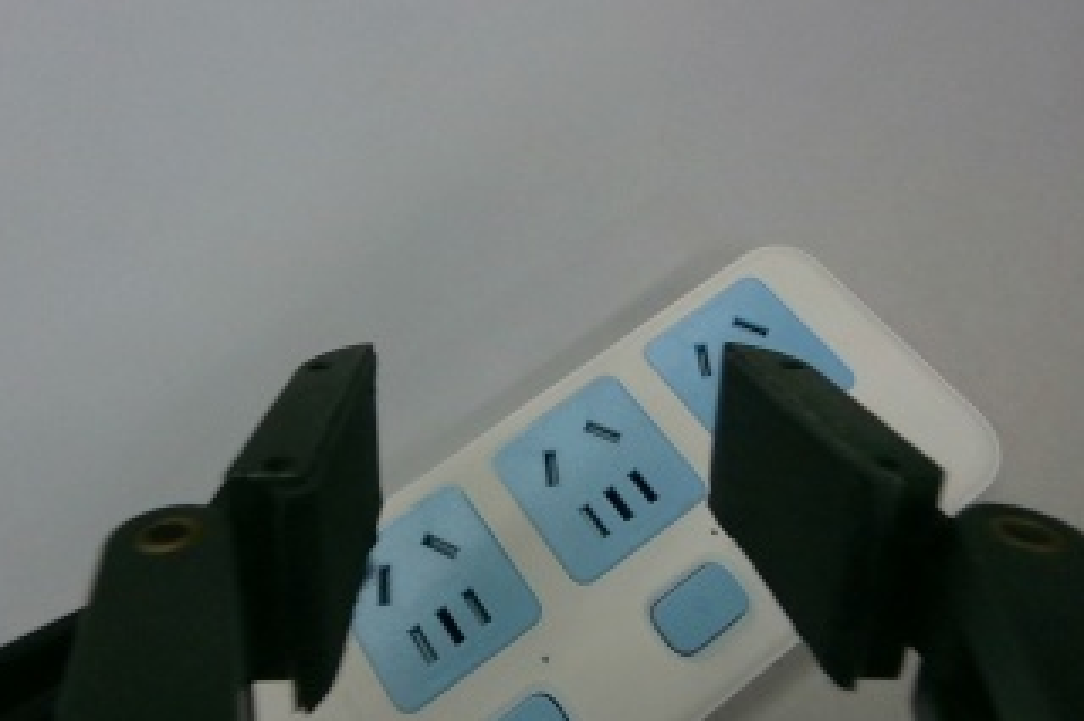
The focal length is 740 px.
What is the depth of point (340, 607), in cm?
8.0
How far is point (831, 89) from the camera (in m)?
0.235
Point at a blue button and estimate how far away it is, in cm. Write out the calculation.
Position in the image: (699, 610)
Edge pixels: (665, 635), (735, 581)
Size in the image = √((735 − 665)² + (635 − 581)²) = 88 px
Real size ≈ 1.7 cm
Depth = focal length × real size ÷ size in the image = 740 × 1.7 ÷ 88 = 14.3 cm
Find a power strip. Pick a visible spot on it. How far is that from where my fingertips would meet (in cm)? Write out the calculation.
Where the fingertips would meet: pixel (550, 397), depth ≈ 11.4 cm
Power strip: pixel (570, 617), depth ≈ 14.5 cm
Ahead = object depth − fingertip depth = 14.5 − 11.4 = 3.1 cm
Right of the fingertips ≈ 0.7 cm
Down from the fingertips ≈ 4.6 cm
Straight-line distance = √(ahead² + right² + down²) = √(3.1² + 0.7² + 4.6²) = 5.6 cm
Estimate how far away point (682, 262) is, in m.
0.212
